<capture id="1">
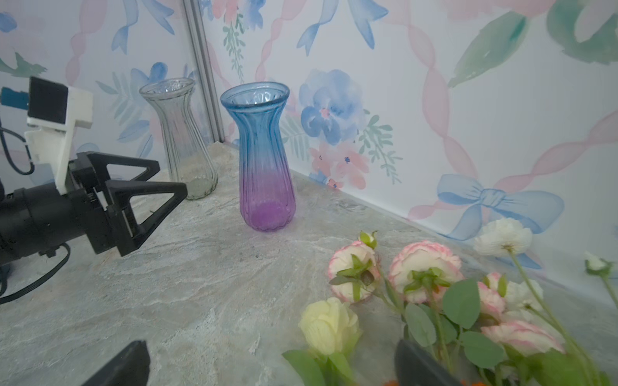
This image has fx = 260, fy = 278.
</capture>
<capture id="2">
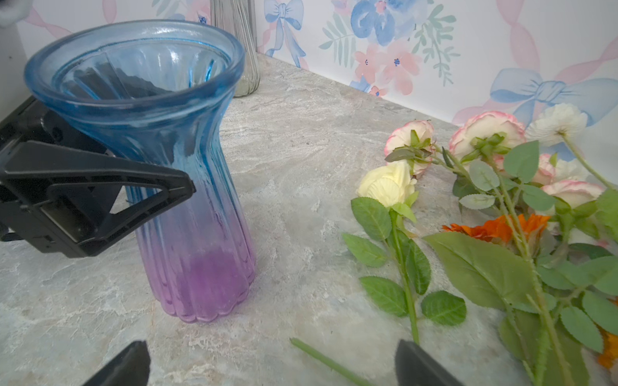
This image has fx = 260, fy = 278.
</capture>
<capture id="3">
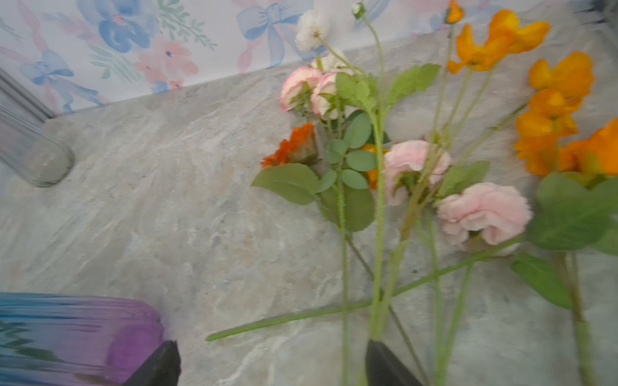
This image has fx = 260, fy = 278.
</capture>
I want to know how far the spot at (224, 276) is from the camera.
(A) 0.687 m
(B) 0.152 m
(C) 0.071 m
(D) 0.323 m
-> D
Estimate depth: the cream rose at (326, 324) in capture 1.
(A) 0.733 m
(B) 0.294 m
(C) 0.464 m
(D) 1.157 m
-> B
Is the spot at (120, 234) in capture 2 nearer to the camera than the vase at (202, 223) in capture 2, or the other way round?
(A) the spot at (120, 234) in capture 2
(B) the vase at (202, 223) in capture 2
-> A
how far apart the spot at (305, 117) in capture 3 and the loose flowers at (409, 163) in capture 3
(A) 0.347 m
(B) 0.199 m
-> B
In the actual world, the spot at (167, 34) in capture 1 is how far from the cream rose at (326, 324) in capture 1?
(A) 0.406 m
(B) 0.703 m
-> B
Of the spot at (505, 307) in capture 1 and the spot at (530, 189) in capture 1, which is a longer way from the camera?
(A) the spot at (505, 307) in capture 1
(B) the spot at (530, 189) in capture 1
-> B
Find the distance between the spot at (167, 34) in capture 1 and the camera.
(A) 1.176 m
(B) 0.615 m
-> B
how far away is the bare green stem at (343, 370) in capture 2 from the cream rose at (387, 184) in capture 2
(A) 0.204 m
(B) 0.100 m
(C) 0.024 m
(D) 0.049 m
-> A
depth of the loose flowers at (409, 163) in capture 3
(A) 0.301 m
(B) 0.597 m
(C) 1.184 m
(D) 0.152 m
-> A
